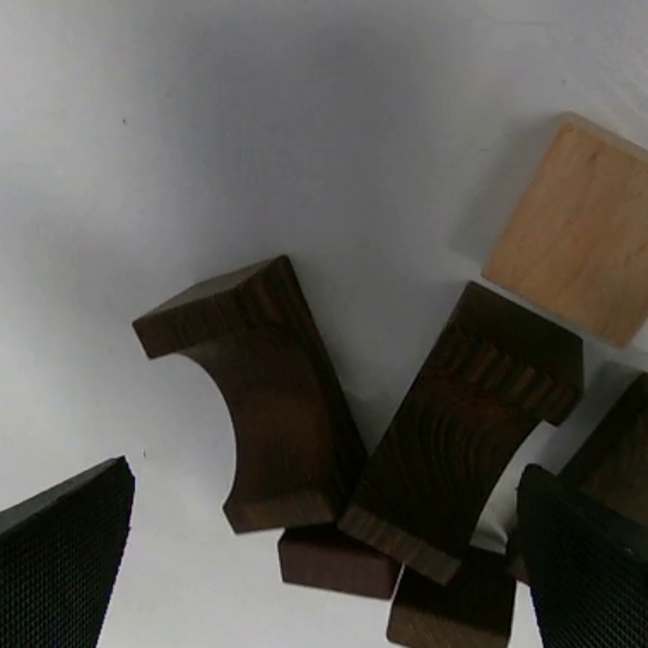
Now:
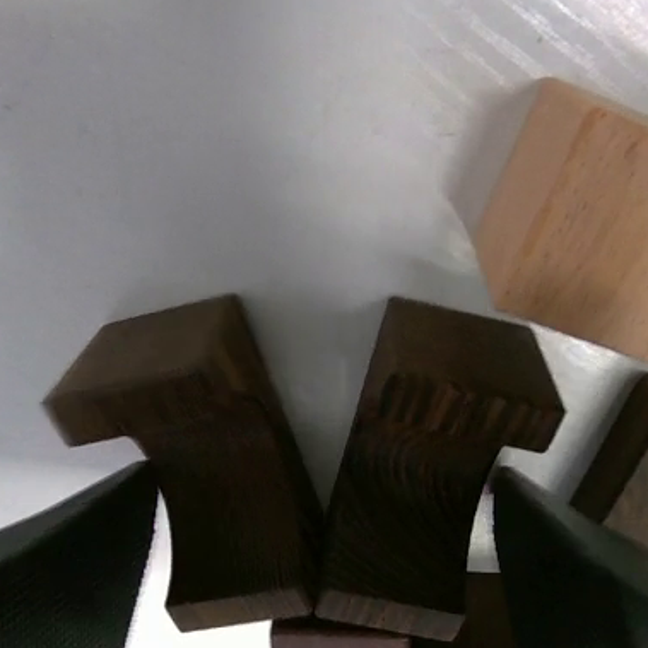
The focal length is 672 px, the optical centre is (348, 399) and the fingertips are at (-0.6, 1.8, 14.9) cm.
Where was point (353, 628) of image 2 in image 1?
[359, 547]
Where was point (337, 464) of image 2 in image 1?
[388, 421]
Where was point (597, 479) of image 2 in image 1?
[584, 460]
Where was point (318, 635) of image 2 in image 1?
[319, 548]
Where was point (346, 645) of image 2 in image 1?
[343, 561]
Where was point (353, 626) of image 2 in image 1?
[362, 545]
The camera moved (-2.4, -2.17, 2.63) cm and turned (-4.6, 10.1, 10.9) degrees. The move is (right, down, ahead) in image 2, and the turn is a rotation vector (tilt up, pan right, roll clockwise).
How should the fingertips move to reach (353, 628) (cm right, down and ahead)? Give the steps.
Same point in image 1: (359, 547)
Lens distortion: small
Corrected for the turn = (359, 547) rotated by (4.6, -10.1, -10.9) degrees = (264, 499)
Parallax in y = 499 - 628 = -129 px
Pixels from centre = 499 - 399 = 100 px
Depth = (focal length * move down - pixels from centre * move ahead) / parallax = (672 * (-2.17) - 100 * 2.63) / (-129) = (-1458.24 - 263) / (-129) = -1721.24 / (-129) = 13.3 cm
Right of the camera = (x - centre x) * depth / focal length = (353 - 348) * 13.3 / 672 = 0.1 cm
Down from the camera = (y - centre y) * depth / focal length = (628 - 399) * 13.3 / 672 = 4.5 cm
From the fingertips = (right, down, depth) - fingertips = (0.1, 4.5, 13.3) - (-0.6, 1.8, 14.9) = (0.7, 2.7, -1.6) cm
Between the fingers? maybe
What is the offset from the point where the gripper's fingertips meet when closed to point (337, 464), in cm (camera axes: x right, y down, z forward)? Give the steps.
Same point in image 1: (388, 421)
Lens distortion: small
Corrected for the turn = (388, 421) rotated by (4.6, -10.1, -10.9) degrees = (268, 370)
Parallax in y = 370 - 464 = -94 px
Pixels from centre = 370 - 399 = -29 px
Depth = (focal length * move down - pixels from centre * move ahead) / parallax = (672 * (-2.17) - (-29) * 2.63) / (-94) = (-1458.24 - (-76.27)) / (-94) = -1381.97 / (-94) = 14.7 cm
Right of the camera = (x - centre x) * depth / focal length = (337 - 348) * 14.7 / 672 = -0.2 cm
Down from the camera = (y - centre y) * depth / focal length = (464 - 399) * 14.7 / 672 = 1.4 cm
From the fingertips = (right, down, depth) - fingertips = (-0.2, 1.4, 14.7) - (-0.6, 1.8, 14.9) = (0.4, -0.4, -0.2) cm
Between the fingers? yes
